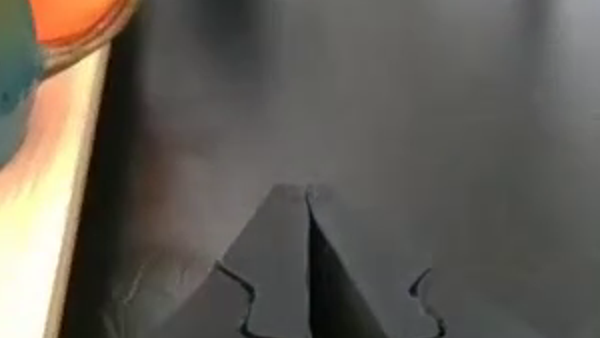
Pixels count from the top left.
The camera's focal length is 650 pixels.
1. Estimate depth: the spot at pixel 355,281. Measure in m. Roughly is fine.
Its depth is about 0.07 m.
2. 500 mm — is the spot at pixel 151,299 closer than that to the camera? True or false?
true
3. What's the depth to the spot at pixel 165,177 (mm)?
I'd say 305 mm.
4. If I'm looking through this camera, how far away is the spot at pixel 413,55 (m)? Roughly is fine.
The camera is 0.36 m from the spot at pixel 413,55.
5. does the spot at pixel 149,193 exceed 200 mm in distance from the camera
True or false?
true
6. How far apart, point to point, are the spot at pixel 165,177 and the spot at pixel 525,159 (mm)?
~165 mm
